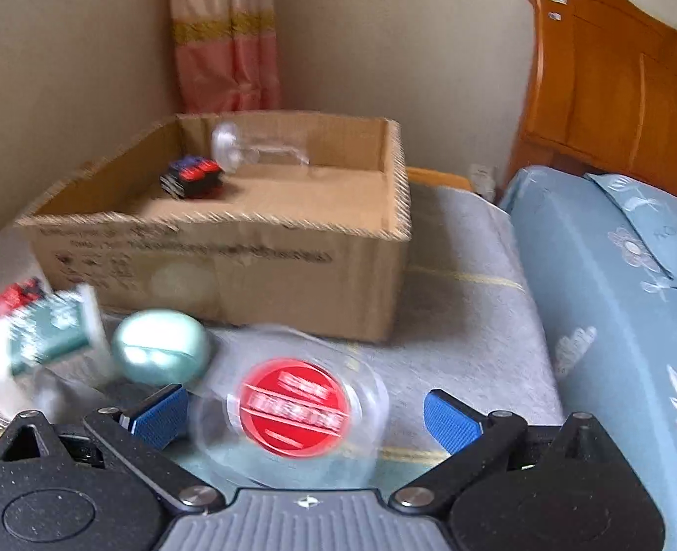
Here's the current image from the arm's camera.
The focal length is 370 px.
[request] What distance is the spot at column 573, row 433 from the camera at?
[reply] 2.8 inches
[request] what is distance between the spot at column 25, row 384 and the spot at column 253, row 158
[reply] 12.8 inches
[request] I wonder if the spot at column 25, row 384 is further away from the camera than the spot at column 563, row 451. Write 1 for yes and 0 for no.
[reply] 1
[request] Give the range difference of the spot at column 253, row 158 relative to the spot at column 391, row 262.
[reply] 8.4 inches
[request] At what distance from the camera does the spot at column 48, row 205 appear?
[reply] 8.0 inches
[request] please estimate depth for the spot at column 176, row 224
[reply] 6.9 inches
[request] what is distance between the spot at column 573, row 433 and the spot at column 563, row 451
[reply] 0.4 inches
